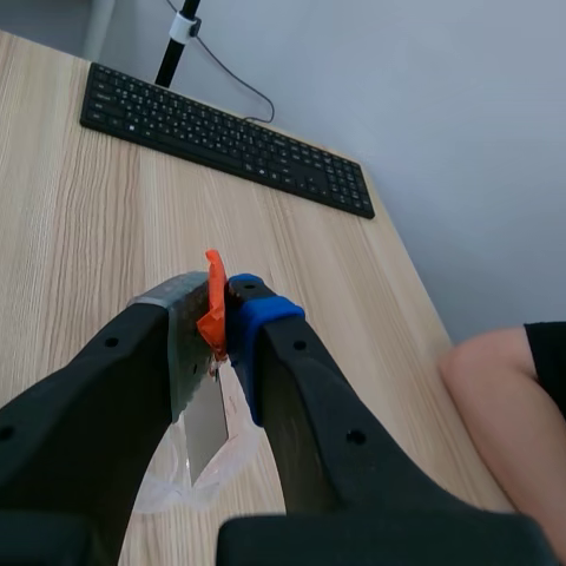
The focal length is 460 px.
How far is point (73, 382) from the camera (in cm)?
7.5
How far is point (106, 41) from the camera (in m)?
0.90
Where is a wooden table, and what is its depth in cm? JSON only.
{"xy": [20, 249], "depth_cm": 37.2}
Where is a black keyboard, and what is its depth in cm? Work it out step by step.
Pixel: (228, 140)
Opposite edges: (85, 93), (367, 187)
Apparent span = sqrt((367 - 85)**2 + (187 - 93)**2) = 297 px
Real span ~ 41.2 cm
Depth = focal length * real span / apparent span = 460 * 41.2 / 297 = 63.8 cm
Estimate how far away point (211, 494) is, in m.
0.32
